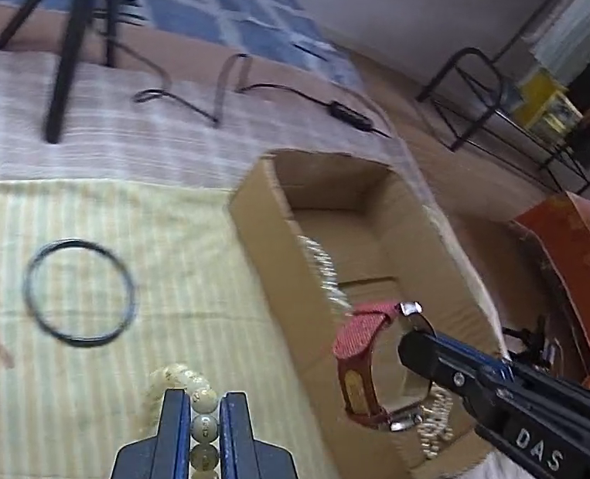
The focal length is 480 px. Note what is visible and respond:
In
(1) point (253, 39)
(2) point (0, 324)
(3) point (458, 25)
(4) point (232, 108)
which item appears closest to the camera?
(2) point (0, 324)

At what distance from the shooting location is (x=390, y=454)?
25.3 cm

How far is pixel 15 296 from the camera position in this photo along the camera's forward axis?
0.234 metres

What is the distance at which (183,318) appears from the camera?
29.4 cm

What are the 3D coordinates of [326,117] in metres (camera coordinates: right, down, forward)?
(0.044, -0.156, 0.597)

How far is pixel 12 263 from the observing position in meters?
0.245

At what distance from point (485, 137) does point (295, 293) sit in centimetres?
233.9

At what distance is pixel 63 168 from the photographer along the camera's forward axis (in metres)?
0.310

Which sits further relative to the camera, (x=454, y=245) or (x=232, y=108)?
(x=454, y=245)

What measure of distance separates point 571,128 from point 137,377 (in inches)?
99.99

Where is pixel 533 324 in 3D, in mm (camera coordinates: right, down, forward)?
(812, 257, 1438)

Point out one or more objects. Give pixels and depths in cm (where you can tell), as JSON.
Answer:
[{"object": "black tripod", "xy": [84, 6], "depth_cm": 29.7}, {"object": "dark bangle", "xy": [80, 304]}, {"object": "cable", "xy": [239, 91]}, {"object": "pale bead bracelet", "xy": [200, 439]}]

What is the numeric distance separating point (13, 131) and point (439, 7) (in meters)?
2.053

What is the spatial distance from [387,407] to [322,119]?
0.439 metres

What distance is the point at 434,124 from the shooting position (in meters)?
1.965

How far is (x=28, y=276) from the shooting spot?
0.246 meters

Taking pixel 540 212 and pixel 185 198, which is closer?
pixel 185 198

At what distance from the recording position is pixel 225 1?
0.737 m
